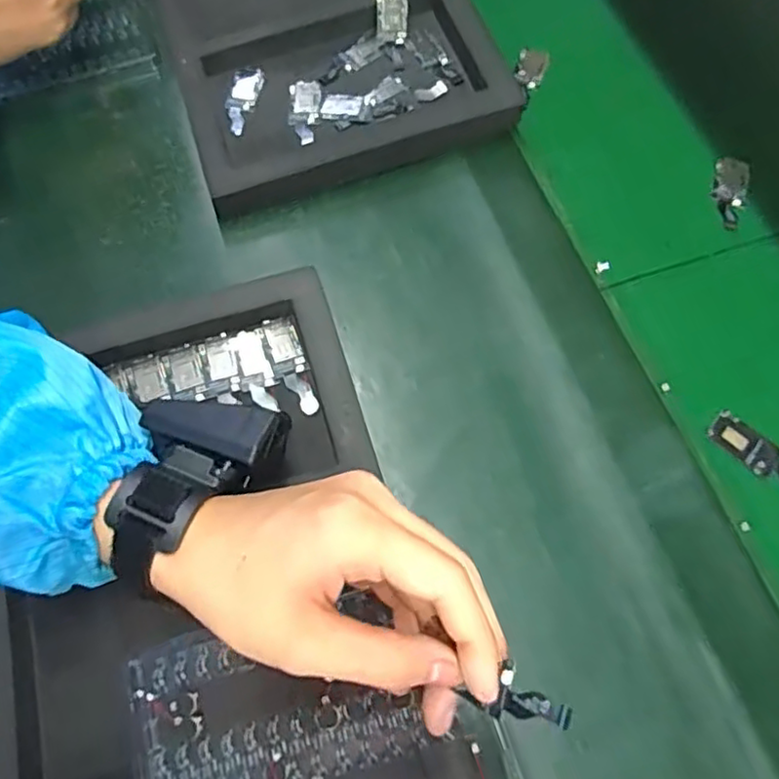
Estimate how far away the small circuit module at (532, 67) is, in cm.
49.4
